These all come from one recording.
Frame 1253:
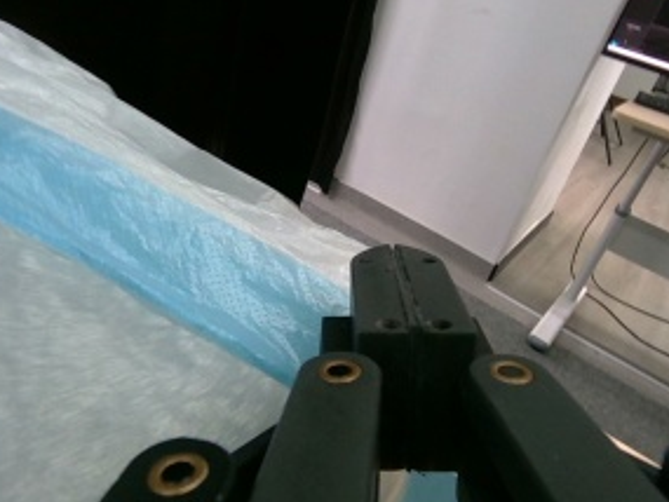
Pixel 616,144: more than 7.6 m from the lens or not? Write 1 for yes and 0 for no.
0

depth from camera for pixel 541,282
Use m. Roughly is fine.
Approximately 1.9 m

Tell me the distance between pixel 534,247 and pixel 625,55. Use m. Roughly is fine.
Approximately 0.9 m

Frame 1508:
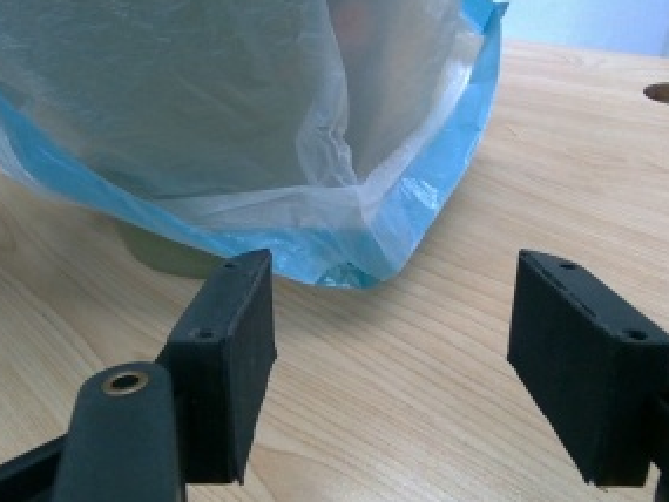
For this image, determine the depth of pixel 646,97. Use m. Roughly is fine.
Approximately 0.4 m

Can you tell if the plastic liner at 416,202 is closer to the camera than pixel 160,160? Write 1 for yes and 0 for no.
0

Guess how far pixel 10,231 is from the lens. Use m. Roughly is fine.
Approximately 0.3 m

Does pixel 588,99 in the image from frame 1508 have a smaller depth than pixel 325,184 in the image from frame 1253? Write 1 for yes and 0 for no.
1

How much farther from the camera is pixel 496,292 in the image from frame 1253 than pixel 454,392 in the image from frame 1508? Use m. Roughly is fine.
1.6 m

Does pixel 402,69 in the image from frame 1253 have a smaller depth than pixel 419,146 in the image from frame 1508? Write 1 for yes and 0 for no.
0

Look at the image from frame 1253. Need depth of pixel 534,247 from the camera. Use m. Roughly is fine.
Approximately 2.2 m

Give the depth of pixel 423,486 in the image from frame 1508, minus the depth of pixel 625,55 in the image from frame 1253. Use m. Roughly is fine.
-1.3 m

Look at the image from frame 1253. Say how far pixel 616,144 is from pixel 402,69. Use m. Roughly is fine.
Approximately 3.0 m

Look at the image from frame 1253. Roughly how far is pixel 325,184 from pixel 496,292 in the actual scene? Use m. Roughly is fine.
Approximately 0.8 m

